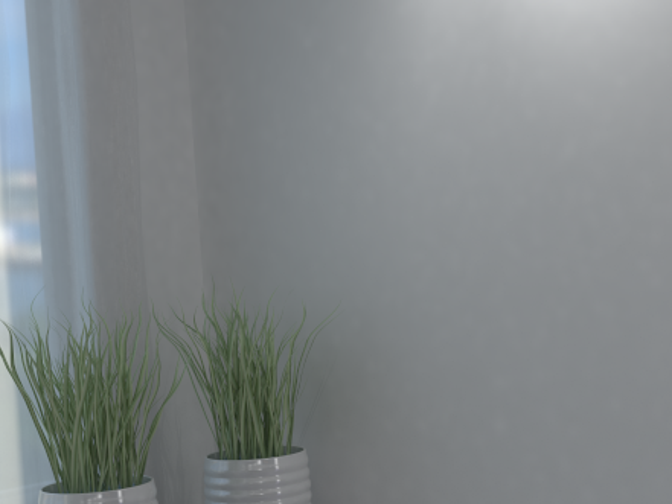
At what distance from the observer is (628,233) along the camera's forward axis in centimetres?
433

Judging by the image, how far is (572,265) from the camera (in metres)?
4.48

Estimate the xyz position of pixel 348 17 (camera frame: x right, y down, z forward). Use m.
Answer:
(0.05, -0.88, 5.10)

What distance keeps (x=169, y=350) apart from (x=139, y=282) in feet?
1.24

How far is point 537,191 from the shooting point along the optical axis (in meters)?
4.56

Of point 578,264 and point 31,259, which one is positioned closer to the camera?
point 578,264

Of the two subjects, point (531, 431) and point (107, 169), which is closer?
point (531, 431)

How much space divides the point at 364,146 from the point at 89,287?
1174 millimetres

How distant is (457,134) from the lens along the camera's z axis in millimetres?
4775

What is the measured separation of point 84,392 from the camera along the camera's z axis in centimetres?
432

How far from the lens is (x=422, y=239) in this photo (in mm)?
4900

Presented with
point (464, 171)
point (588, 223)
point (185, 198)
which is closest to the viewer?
point (588, 223)

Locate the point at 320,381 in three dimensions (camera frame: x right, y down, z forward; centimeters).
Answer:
(-6, 50, 526)

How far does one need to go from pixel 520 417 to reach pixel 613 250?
2.27 feet

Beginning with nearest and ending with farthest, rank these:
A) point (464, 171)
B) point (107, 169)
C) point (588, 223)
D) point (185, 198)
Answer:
point (588, 223) → point (464, 171) → point (107, 169) → point (185, 198)

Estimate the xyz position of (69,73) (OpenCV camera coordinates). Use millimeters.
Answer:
(-1000, -669, 5114)

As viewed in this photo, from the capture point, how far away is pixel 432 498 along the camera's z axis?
16.1ft

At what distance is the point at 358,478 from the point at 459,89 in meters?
1.53

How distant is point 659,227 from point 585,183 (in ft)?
1.00

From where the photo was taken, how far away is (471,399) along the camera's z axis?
4.78 meters

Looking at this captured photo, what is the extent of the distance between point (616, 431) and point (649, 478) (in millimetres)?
187

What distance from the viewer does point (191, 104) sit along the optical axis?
570cm

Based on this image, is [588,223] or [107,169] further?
[107,169]
